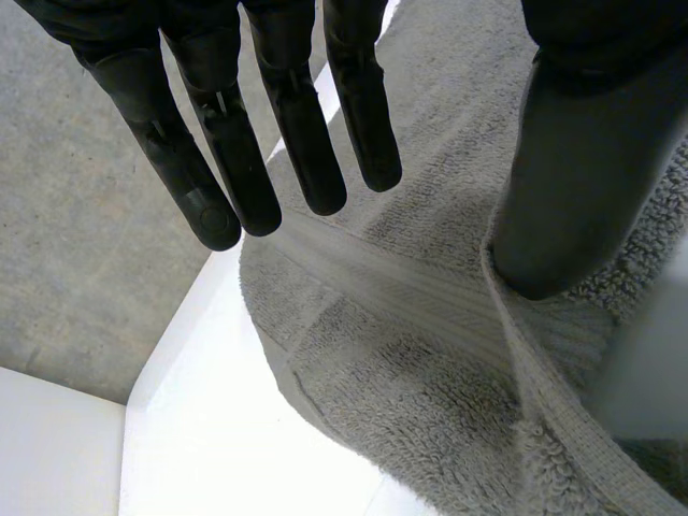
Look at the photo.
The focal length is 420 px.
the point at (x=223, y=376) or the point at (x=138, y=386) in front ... the point at (x=223, y=376)
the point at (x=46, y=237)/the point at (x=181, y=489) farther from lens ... the point at (x=46, y=237)
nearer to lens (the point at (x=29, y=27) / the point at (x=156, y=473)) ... the point at (x=156, y=473)
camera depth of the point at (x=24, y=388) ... 539 millimetres
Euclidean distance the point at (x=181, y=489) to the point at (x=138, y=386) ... 333 millimetres
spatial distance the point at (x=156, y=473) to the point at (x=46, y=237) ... 366 millimetres
